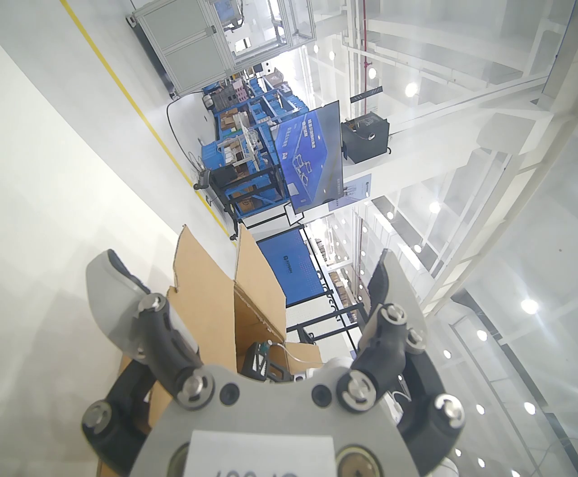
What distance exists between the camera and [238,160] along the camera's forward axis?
3081mm

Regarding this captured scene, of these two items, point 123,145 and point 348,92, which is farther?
point 348,92

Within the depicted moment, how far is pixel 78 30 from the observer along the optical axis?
130.6 cm

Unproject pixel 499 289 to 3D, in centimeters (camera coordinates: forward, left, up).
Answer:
(409.9, -454.2, -95.1)

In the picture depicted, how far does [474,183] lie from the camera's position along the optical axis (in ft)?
12.97

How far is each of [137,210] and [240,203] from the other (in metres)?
3.13

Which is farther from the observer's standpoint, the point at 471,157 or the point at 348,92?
the point at 348,92

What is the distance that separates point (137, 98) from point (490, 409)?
26.702ft

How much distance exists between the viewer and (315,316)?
10.843ft

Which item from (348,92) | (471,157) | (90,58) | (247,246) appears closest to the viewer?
(247,246)

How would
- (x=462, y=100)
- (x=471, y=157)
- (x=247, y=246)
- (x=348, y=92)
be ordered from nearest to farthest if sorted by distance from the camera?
(x=247, y=246) < (x=462, y=100) < (x=471, y=157) < (x=348, y=92)

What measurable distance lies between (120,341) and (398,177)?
4552mm

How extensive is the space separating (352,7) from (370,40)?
29.56 inches

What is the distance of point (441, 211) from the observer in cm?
454.2

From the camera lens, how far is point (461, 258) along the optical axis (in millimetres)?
4325

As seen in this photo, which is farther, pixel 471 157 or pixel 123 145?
pixel 471 157

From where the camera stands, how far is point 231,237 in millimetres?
3156

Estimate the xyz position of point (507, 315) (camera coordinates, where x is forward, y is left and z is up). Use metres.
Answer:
(3.945, -4.587, -1.448)

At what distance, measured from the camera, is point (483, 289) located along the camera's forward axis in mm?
4419

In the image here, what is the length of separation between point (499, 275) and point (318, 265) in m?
3.81

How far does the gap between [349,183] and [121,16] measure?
3.59 metres

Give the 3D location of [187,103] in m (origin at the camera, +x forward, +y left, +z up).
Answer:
(3.304, 1.390, 2.177)

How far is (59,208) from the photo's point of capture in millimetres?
244
